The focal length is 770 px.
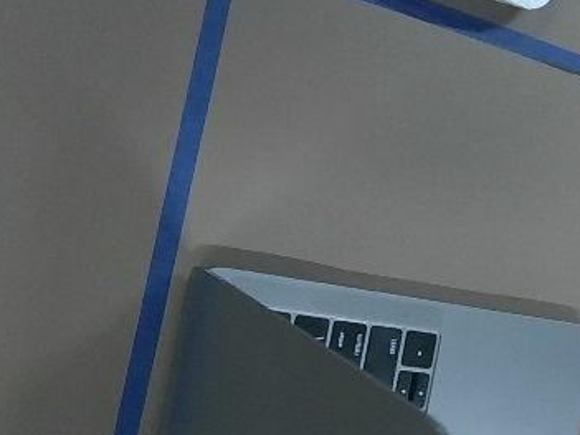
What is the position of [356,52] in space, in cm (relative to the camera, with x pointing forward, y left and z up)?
(34.0, -2.9, 7.3)

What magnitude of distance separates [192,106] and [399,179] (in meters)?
0.100

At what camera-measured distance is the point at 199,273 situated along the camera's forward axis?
0.315 metres

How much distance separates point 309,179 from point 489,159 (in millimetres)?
92

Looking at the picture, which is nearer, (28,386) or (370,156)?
(28,386)

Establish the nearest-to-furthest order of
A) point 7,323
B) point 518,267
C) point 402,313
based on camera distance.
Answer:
point 7,323
point 402,313
point 518,267

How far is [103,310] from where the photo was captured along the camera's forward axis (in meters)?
0.317

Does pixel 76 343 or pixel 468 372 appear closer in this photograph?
pixel 76 343

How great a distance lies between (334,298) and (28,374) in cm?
13.2

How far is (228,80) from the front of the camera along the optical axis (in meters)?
0.324

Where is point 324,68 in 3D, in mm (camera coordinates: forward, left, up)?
(336, -15, 65)

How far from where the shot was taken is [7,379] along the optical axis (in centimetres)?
30.7

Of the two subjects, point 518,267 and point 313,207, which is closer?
point 313,207

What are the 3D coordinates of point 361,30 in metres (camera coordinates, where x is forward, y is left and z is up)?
(0.339, -0.031, 0.082)

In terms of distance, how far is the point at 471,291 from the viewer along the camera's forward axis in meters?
0.369

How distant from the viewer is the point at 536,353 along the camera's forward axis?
373mm

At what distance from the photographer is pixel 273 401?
0.236m

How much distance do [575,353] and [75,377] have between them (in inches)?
9.53

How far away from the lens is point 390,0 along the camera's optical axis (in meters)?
0.342

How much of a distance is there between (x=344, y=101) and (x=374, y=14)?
4.1 cm

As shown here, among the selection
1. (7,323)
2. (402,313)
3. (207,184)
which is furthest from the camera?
(402,313)

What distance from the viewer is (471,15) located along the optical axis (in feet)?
1.159

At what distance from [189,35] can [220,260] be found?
3.73 inches
